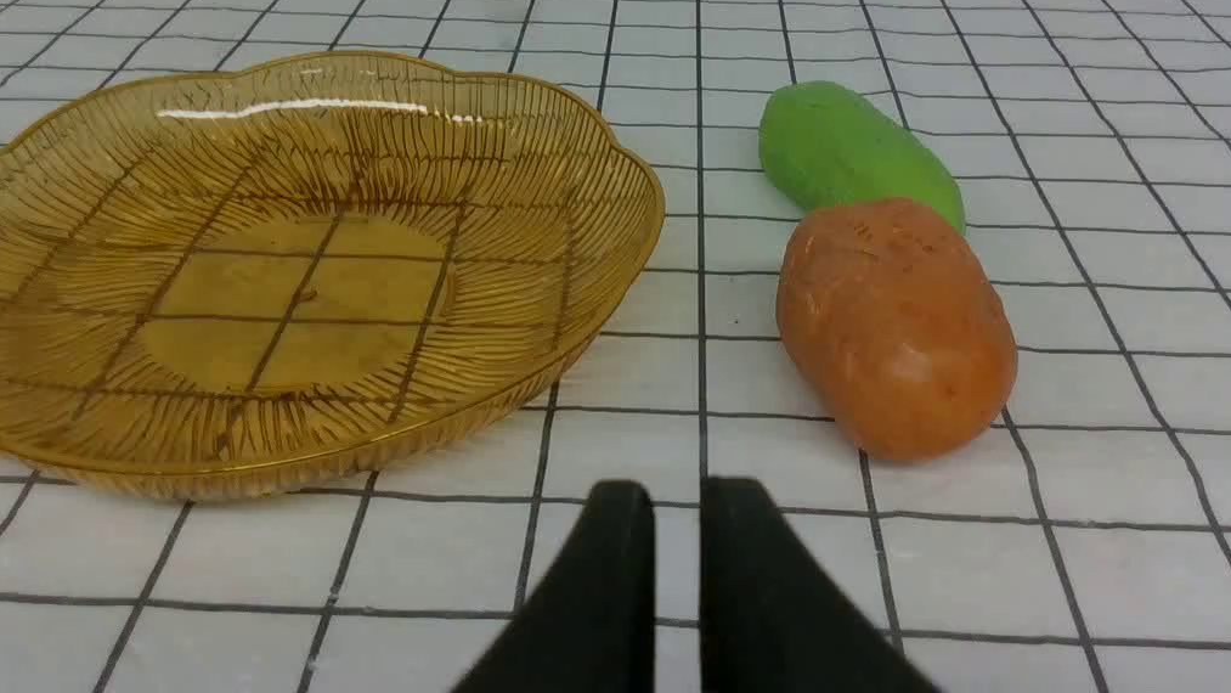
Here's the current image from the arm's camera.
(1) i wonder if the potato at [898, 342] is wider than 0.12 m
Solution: nope
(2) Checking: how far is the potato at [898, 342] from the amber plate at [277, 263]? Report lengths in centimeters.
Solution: Roughly 23.5 cm.
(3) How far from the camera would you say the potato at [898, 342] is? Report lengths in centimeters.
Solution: Roughly 30.2 cm.
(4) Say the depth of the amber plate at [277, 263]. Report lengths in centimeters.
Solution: Approximately 41.2 cm.
